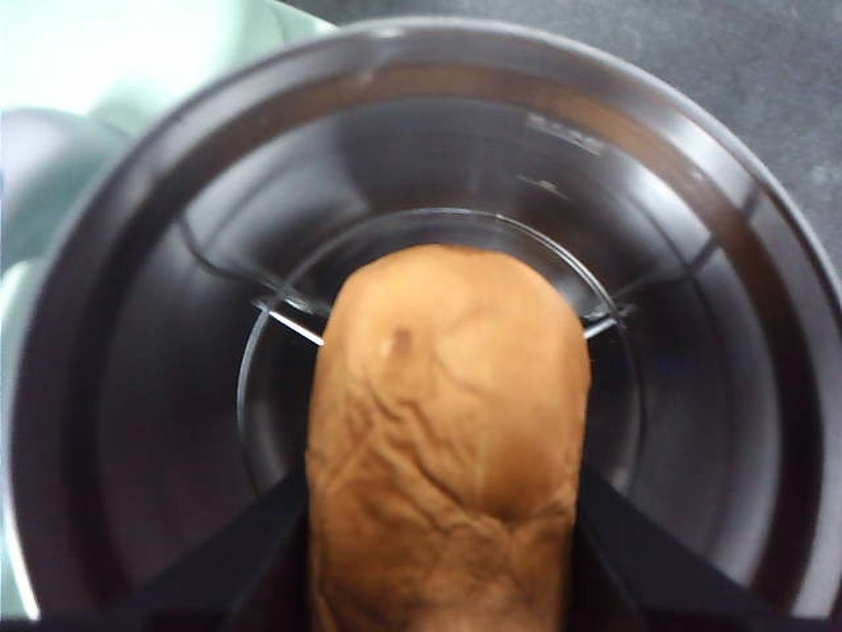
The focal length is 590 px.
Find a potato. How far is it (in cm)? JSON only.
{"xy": [445, 441], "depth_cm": 8.3}
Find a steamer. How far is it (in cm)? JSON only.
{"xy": [686, 157], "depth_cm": 9.7}
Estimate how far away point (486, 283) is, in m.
0.093
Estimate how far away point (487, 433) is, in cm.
8.3
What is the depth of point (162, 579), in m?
0.073
